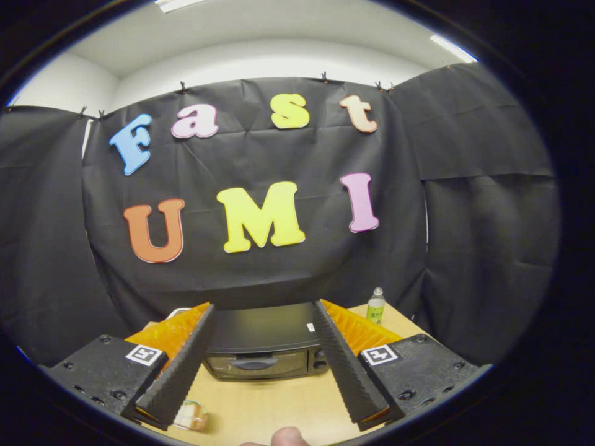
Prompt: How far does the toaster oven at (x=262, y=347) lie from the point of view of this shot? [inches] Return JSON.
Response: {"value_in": 14.6}

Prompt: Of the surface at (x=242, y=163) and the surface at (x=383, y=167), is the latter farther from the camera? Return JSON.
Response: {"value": true}

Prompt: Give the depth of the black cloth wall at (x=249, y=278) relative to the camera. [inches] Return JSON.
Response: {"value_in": 31.4}

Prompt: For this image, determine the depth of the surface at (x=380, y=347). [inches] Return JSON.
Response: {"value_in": 2.8}

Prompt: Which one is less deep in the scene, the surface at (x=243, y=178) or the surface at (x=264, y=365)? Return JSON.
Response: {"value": "surface at (x=264, y=365)"}

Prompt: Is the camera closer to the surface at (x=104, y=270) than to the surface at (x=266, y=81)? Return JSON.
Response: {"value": true}

